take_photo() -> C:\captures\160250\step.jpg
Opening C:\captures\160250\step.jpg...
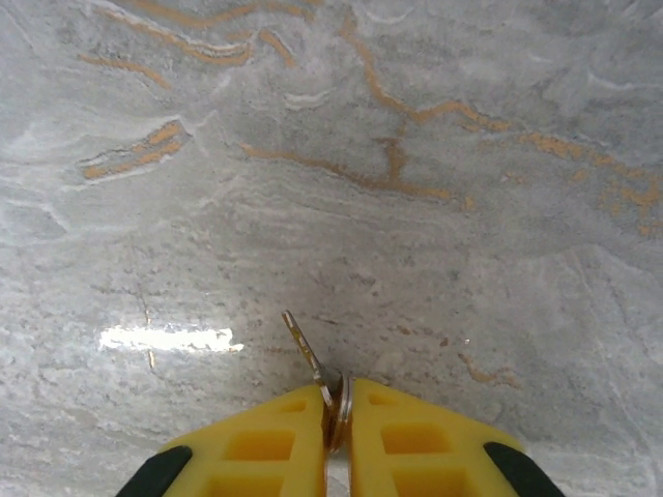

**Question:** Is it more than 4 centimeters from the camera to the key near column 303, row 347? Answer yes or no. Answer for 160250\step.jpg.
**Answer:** Yes

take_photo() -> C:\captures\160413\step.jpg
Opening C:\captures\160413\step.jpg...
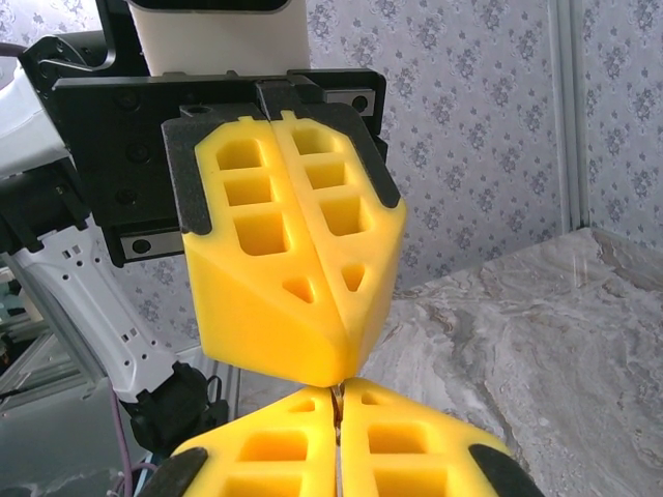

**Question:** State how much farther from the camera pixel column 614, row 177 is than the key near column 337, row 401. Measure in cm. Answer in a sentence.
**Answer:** Pixel column 614, row 177 is more remote from the camera than the key near column 337, row 401 by 64.1 centimeters.

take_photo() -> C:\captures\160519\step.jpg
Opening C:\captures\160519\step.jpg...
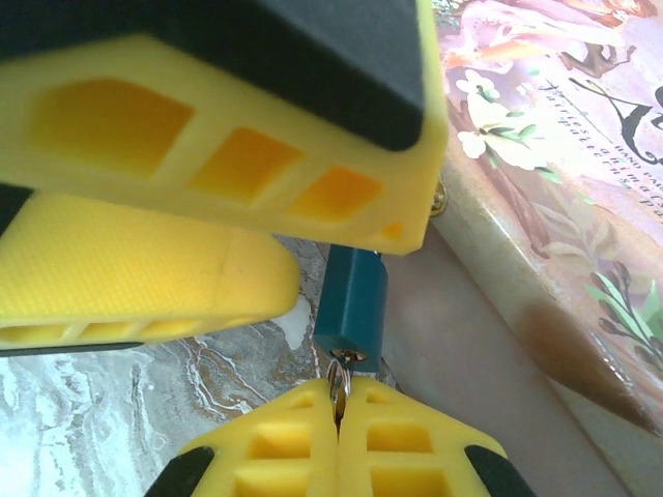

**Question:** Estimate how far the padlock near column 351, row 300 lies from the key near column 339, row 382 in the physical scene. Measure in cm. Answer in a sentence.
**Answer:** distance from the key near column 339, row 382 to the padlock near column 351, row 300 is roughly 1.9 centimeters

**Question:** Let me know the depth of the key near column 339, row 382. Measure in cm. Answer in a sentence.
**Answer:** The range from the camera to the key near column 339, row 382 is 8.8 centimeters.

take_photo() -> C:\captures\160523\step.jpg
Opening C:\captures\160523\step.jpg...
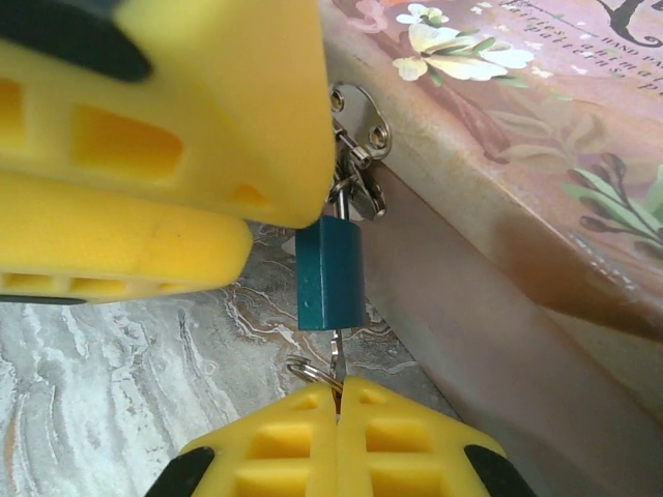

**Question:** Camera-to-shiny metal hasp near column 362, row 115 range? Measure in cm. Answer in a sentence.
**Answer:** Judging by eye, the shiny metal hasp near column 362, row 115 is 9.2 centimeters from the camera.

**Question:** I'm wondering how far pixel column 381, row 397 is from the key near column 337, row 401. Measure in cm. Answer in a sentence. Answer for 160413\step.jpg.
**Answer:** The Euclidean distance from the key near column 337, row 401 to pixel column 381, row 397 measures 0.9 centimeters.

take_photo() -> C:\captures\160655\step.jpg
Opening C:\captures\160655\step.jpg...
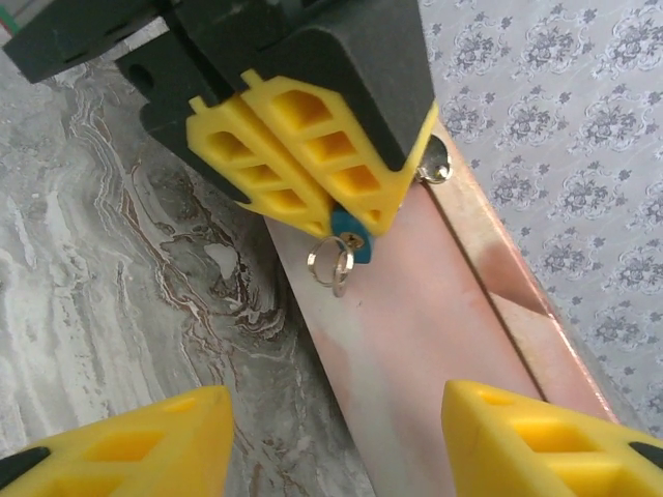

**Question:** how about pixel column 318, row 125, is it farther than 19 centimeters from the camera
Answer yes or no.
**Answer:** No

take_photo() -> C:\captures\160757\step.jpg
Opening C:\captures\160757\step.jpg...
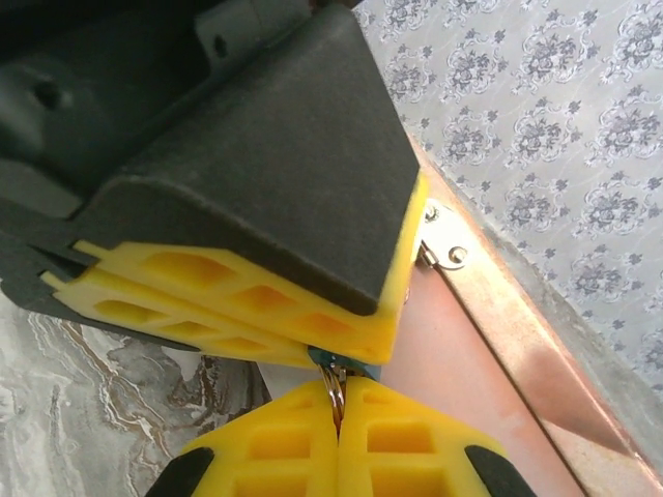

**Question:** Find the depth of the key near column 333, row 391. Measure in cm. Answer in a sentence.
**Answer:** Along the camera's viewing axis, the key near column 333, row 391 is 8.3 centimeters out.

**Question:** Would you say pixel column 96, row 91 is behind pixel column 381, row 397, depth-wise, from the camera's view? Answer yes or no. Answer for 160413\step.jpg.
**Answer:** Yes

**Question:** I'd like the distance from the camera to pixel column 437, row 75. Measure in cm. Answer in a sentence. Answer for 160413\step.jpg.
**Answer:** Pixel column 437, row 75 sits 71.1 centimeters from the camera.

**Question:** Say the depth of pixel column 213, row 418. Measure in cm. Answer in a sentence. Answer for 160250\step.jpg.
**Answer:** The image puts pixel column 213, row 418 at a depth of 9.5 centimeters.

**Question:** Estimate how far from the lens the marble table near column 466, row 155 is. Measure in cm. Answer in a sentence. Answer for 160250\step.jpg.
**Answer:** From the lens, the marble table near column 466, row 155 is about 8.0 centimeters away.

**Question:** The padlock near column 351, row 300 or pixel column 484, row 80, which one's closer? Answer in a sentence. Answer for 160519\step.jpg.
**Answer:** The nearer to the camera, of pixel column 484, row 80 and the padlock near column 351, row 300, is the padlock near column 351, row 300.

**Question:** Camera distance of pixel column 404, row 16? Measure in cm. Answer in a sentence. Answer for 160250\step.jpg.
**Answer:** Along the camera's viewing axis, pixel column 404, row 16 is 7.5 centimeters out.

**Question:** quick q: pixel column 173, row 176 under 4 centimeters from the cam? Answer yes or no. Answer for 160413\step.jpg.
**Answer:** No

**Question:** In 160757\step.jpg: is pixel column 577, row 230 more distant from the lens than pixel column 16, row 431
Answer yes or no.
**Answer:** Yes

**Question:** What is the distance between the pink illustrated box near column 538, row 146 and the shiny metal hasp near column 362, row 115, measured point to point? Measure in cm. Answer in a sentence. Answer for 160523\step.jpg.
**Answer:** The actual distance between the pink illustrated box near column 538, row 146 and the shiny metal hasp near column 362, row 115 is close to 3.8 centimeters.

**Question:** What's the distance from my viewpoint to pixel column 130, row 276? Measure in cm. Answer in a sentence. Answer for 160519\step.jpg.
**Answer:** Pixel column 130, row 276 appears at a camera distance of 7.1 centimeters.

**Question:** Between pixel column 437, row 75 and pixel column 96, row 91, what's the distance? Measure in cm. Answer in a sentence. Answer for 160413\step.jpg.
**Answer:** Taking depth into account, pixel column 437, row 75 and pixel column 96, row 91 are 70.7 centimeters apart.

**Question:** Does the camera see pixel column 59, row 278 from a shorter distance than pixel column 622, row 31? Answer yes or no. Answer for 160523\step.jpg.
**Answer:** Yes

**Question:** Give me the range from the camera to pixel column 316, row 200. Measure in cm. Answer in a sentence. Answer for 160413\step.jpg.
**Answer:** Pixel column 316, row 200 lies at roughly 9.0 centimeters from the camera.

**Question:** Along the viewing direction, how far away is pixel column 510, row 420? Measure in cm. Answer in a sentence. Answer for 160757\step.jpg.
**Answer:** Judging by eye, pixel column 510, row 420 is 9.6 centimeters from the camera.

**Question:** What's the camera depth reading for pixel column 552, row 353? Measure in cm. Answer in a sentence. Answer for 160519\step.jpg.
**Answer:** From the lens, pixel column 552, row 353 is about 8.4 centimeters away.

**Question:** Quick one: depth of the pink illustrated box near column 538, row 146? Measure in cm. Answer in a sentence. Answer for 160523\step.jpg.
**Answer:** The estimated depth of the pink illustrated box near column 538, row 146 from the camera is 7.0 centimeters.

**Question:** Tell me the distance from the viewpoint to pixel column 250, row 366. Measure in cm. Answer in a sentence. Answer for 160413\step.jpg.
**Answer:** The depth of pixel column 250, row 366 is 8.9 centimeters.

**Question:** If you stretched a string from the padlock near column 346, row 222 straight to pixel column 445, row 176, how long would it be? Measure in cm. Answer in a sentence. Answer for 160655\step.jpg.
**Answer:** The real-world distance between the padlock near column 346, row 222 and pixel column 445, row 176 is approximately 4.5 centimeters.

